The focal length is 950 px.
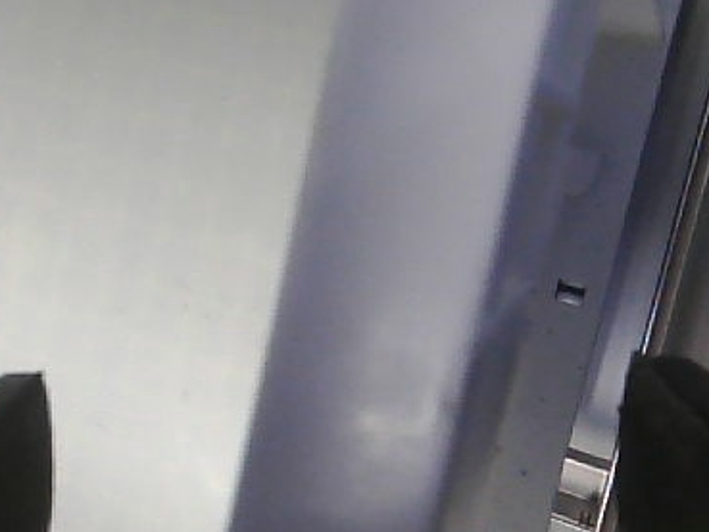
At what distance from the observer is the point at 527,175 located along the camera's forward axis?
76mm

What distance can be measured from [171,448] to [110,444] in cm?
2.2

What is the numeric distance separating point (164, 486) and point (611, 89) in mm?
186

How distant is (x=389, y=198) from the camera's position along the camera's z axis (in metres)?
0.074

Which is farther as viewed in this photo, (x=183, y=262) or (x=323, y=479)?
(x=183, y=262)

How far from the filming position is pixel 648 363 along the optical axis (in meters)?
0.122

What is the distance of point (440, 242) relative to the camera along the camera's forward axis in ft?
0.238

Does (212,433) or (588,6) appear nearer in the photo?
(588,6)

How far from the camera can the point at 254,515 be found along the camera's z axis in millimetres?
81

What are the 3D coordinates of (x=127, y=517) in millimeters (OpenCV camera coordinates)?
(-73, 81, 318)

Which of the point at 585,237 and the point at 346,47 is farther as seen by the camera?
the point at 585,237

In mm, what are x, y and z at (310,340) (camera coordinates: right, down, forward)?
(-4, 6, 77)

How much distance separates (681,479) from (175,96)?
8.99 inches

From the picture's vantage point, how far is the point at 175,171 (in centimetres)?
30.6

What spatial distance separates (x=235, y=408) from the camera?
0.995 ft

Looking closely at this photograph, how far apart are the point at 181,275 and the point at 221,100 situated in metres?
0.058

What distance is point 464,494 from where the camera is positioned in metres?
0.082

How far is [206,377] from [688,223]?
0.152m

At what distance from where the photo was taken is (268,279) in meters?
0.298

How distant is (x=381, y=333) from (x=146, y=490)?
0.259m

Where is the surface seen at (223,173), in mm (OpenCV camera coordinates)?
(-41, -29, 300)
